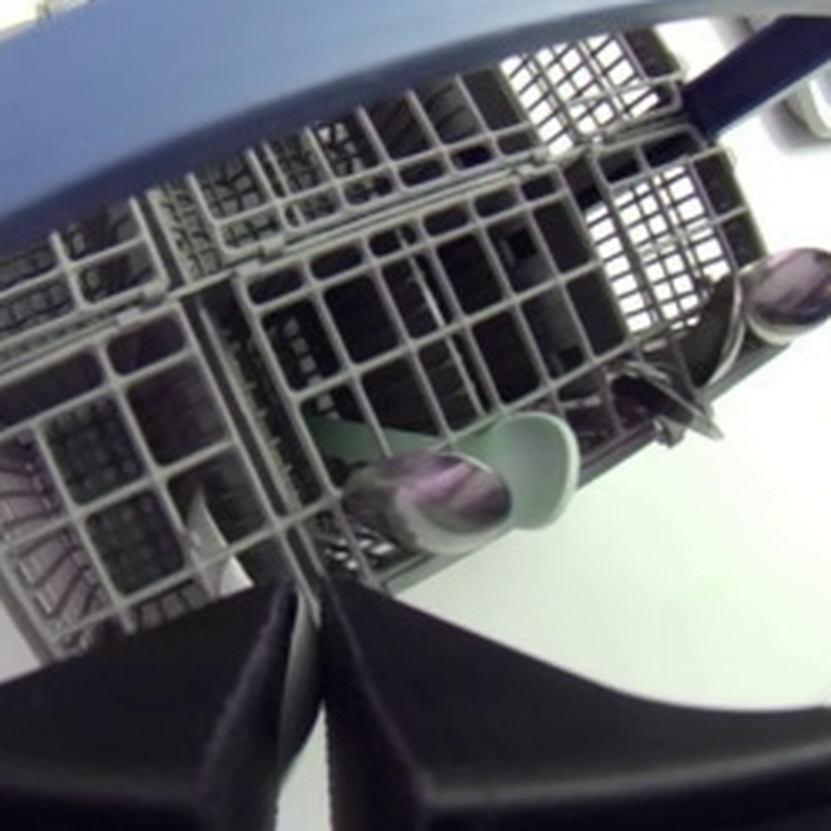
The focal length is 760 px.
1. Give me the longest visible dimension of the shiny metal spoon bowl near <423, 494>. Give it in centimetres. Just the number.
3.2
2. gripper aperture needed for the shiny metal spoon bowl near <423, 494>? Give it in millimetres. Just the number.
18
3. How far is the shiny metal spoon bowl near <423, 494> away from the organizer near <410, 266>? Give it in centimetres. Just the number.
5.5
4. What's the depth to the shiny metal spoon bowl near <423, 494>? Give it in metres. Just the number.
0.134
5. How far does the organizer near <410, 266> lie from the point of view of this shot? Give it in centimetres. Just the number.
16.3
